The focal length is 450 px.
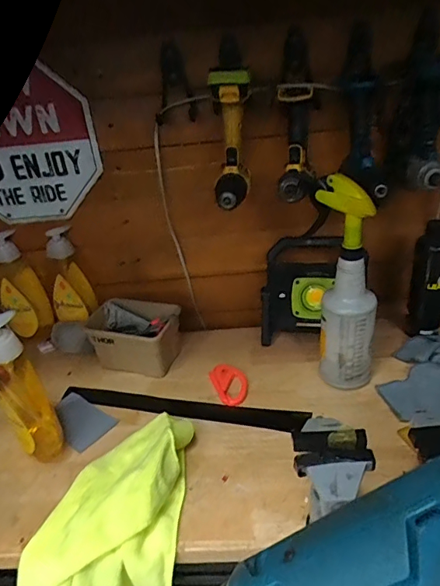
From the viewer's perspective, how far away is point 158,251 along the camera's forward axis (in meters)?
0.898

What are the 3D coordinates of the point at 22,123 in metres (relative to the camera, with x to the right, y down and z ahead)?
(-0.346, -0.297, 0.792)

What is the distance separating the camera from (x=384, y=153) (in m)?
0.772

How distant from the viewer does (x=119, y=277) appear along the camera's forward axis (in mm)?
931

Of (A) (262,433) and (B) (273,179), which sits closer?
(A) (262,433)

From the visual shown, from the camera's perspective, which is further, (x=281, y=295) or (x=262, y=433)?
(x=281, y=295)

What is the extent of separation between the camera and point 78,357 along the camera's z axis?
0.869 m

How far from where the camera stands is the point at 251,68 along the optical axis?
75.7 cm

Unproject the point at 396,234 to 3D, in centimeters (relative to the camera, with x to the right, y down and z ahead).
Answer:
(31.2, -10.3, 79.8)

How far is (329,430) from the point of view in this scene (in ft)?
1.610

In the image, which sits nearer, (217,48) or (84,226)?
(217,48)

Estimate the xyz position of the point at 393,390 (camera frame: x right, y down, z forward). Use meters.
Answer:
(0.278, 0.156, 0.724)

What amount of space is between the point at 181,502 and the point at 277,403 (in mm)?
219

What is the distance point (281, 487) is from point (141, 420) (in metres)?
0.250

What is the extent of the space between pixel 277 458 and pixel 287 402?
109 millimetres

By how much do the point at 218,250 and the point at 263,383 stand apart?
28.4 cm

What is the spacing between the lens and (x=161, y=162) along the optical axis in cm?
83.7

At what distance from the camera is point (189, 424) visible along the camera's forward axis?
2.204 ft

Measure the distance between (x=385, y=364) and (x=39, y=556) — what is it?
0.587 metres

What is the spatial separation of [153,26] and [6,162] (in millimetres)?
353

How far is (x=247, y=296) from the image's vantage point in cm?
90.6

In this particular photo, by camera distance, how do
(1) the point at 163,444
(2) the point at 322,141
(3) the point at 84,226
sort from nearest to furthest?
(1) the point at 163,444 → (2) the point at 322,141 → (3) the point at 84,226

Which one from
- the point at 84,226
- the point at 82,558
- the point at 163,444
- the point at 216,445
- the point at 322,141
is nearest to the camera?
the point at 82,558
